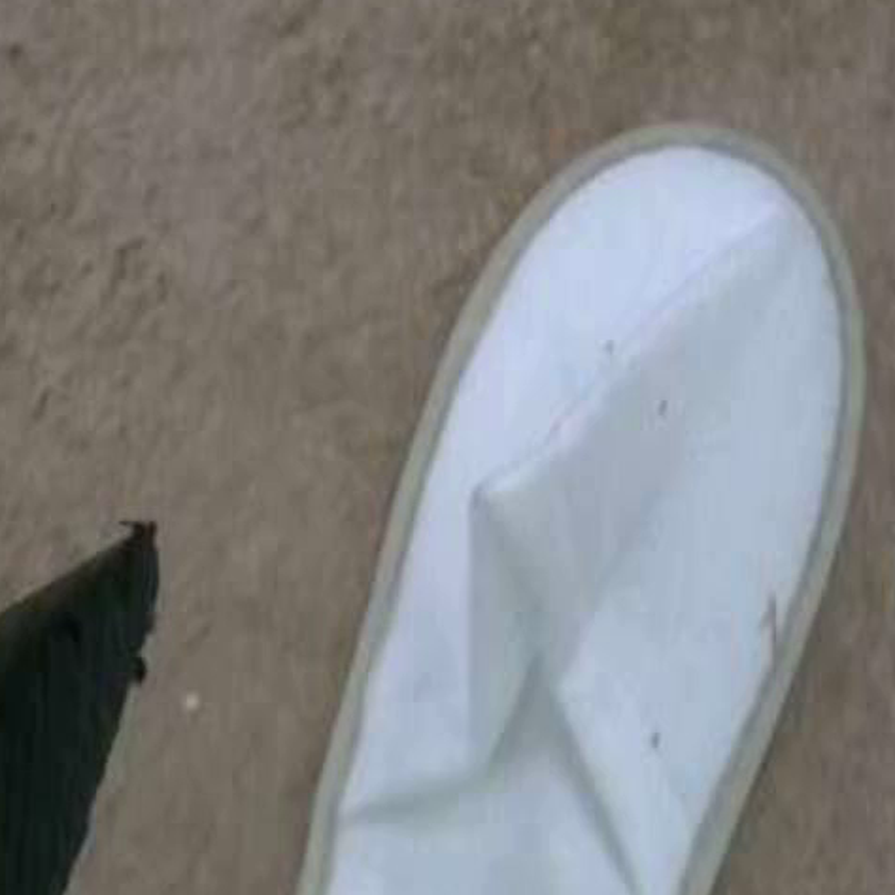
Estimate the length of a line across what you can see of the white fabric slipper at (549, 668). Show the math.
Actual size ≈ 10.2 cm
Opposite edges: (366, 611), (768, 736)
Size in the image = √((768 - 366)² + (736 - 611)²) = 421 px
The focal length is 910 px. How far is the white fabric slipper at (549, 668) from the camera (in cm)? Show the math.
Depth = focal length × actual size / size in the image = 910 × 10.2 / 421 = 22.0 cm
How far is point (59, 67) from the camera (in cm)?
28.8
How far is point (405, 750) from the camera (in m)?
0.210
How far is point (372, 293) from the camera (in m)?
0.265
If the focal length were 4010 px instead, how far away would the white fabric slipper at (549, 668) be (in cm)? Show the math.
Depth = focal length × actual size / size in the image = 4010 × 10.2 / 421 = 97.2 cm
